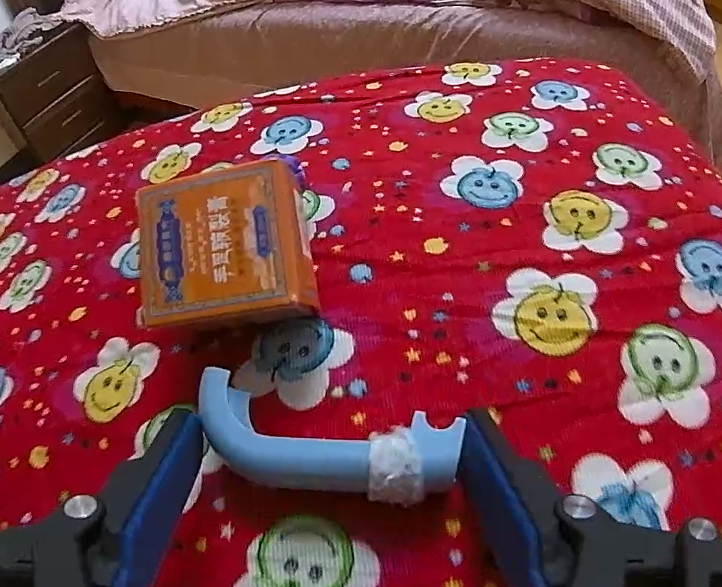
> Looking at this photo, what's the depth of the point located at (x=401, y=1)?
71.5 centimetres
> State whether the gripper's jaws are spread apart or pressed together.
The gripper's jaws are spread apart, with one at each end of the blue plastic piece.
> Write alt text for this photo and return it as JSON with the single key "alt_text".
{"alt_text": "A robot gripper around a curved light blue plastic piece, with an orange box behind it on red fabric patterned with smiling flowers."}
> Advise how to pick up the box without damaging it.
Grip the box by two opposite sides with gentle, even pressure so that it isn't crushed.
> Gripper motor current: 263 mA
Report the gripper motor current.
The gripper motor current is 263 mA.
> What's the distance from my viewpoint to the spot at (x=426, y=236)?
17.7 centimetres
> Say the depth of the spot at (x=589, y=534).
6.4 centimetres
